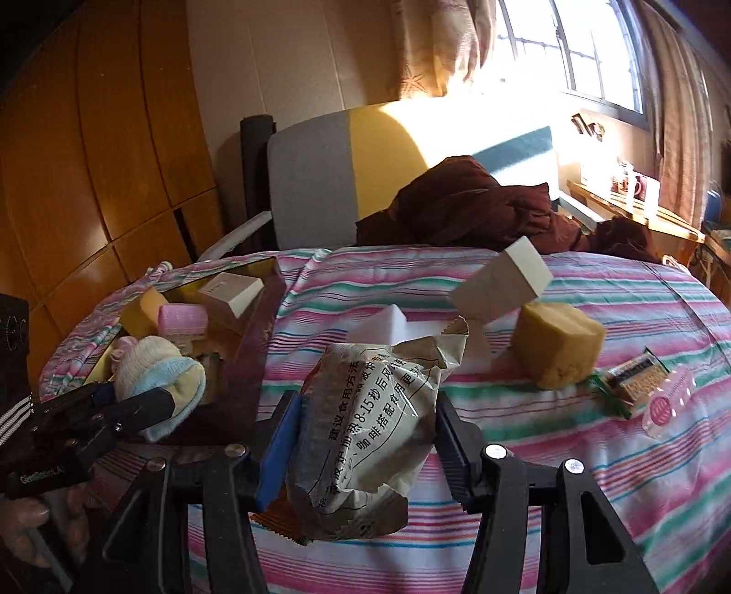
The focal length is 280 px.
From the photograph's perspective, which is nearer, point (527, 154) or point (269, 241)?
point (527, 154)

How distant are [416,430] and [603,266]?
1.600ft

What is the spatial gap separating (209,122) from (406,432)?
1.736 m

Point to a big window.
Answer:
(580,49)

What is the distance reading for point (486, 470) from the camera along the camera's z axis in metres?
0.070

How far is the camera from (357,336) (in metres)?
0.260

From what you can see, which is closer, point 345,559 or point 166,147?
point 345,559

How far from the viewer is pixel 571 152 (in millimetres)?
786

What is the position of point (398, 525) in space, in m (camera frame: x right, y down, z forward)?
(0.013, 0.080, 0.088)

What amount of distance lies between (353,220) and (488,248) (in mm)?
668

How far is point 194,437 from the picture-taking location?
0.198 meters

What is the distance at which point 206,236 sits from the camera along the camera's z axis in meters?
1.271

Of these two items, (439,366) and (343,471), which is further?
(439,366)

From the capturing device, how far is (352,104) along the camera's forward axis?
3.227 ft

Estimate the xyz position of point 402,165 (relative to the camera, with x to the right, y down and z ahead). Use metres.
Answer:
(0.134, -0.543, 0.869)

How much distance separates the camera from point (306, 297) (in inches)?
15.22

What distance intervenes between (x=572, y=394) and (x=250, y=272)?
1.435ft

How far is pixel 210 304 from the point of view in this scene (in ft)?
1.026
